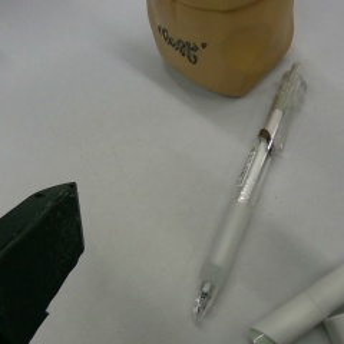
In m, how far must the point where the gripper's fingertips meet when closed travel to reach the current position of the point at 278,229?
0.049

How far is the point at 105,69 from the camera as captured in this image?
220 mm

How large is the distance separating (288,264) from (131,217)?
0.262ft

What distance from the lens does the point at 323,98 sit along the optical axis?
170mm

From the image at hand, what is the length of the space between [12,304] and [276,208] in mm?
117

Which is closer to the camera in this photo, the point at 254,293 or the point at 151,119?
the point at 254,293

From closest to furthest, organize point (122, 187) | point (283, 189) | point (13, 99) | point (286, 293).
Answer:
point (286, 293), point (283, 189), point (122, 187), point (13, 99)

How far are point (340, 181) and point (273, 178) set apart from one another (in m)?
0.033

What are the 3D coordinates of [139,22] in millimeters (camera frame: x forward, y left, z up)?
(237, 24, 113)

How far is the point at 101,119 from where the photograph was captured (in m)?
0.198

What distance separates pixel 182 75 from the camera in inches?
7.39

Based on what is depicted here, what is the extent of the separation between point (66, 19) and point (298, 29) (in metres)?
0.181

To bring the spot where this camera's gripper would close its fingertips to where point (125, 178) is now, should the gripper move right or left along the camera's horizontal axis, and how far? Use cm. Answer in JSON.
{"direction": "left", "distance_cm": 4.4}

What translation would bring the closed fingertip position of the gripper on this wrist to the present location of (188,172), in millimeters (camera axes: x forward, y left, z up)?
(56, 10, 6)

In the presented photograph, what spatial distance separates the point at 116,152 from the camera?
184 mm

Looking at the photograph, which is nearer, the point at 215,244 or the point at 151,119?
the point at 215,244

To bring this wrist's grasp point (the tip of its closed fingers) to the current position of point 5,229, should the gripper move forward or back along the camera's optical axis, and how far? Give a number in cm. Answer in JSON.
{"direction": "back", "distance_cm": 4.1}

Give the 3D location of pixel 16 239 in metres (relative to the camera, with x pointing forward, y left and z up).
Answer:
(0.066, 0.031, -0.014)

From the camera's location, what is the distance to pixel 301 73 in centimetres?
18.1

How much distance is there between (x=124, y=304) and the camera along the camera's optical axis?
0.143 meters

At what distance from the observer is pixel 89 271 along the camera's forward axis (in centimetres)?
15.3

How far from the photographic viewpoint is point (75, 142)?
194mm

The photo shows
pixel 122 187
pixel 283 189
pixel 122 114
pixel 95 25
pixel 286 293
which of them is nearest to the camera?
pixel 286 293

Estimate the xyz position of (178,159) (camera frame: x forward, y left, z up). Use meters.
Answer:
(0.172, -0.004, 0.007)

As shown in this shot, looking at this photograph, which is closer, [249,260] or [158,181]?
[249,260]

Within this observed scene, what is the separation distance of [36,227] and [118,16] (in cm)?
21.9

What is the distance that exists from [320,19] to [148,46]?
0.389ft
